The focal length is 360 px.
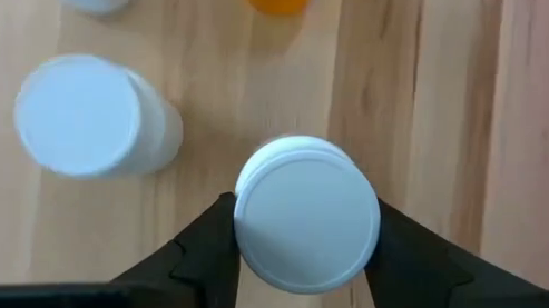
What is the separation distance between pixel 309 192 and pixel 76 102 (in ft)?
0.23

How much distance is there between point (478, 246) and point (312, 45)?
135 millimetres

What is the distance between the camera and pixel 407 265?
7.6 centimetres

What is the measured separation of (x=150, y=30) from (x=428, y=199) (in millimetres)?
163

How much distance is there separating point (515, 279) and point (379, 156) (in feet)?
0.41

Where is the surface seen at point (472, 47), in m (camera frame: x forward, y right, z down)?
(0.190, 0.105, -0.057)

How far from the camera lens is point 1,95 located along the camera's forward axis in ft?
0.55

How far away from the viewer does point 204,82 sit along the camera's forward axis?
0.18m

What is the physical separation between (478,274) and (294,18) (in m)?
0.15

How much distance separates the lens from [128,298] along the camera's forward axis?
3.6cm

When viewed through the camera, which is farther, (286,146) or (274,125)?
(274,125)

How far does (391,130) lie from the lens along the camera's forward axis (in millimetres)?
184

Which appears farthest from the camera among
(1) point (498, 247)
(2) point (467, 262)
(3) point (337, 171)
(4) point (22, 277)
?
(1) point (498, 247)

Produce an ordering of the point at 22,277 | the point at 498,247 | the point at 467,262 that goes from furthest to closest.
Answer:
the point at 498,247
the point at 22,277
the point at 467,262

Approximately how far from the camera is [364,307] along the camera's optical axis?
0.592 feet

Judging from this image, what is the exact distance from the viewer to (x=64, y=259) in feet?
0.55

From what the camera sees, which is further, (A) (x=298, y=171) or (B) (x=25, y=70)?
(B) (x=25, y=70)

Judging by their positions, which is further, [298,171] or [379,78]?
[379,78]

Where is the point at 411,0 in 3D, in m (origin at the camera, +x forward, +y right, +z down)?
(0.187, 0.072, -0.080)

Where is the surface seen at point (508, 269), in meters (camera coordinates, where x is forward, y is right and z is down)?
(0.188, 0.123, 0.061)

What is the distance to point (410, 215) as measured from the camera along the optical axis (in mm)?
184

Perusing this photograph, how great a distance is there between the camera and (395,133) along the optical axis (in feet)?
0.61

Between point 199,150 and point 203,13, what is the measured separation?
68 millimetres
